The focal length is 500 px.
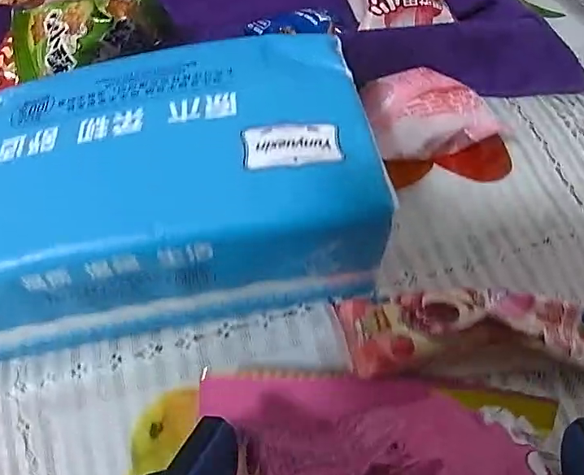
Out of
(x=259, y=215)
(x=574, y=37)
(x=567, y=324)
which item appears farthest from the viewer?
(x=574, y=37)

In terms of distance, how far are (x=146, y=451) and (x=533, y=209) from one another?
7.10 inches

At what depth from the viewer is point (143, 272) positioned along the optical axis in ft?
0.436

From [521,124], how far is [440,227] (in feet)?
0.279

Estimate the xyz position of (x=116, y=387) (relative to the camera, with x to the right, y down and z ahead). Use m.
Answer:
(-0.061, 0.048, 0.158)

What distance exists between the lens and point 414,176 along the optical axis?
0.682ft

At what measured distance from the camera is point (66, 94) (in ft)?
0.497

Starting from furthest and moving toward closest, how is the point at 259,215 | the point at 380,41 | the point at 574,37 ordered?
the point at 574,37 → the point at 380,41 → the point at 259,215

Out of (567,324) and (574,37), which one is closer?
(567,324)

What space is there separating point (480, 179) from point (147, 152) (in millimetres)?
142

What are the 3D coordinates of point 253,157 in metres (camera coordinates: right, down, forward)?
(-0.011, -0.022, 0.135)

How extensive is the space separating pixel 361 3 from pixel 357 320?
0.186 meters

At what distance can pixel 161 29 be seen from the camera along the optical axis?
252mm

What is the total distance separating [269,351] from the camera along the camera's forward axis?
0.164 metres

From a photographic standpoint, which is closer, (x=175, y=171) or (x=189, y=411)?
(x=175, y=171)

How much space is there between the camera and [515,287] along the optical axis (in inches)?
6.95

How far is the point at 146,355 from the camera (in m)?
0.164

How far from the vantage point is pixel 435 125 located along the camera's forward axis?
0.200m

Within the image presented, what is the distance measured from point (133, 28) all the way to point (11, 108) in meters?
0.092

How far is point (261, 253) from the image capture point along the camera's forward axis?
135 millimetres

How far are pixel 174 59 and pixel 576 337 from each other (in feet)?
0.545

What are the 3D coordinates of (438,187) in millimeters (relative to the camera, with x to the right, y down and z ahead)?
(61, -22, 205)

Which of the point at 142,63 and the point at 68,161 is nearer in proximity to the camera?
the point at 68,161
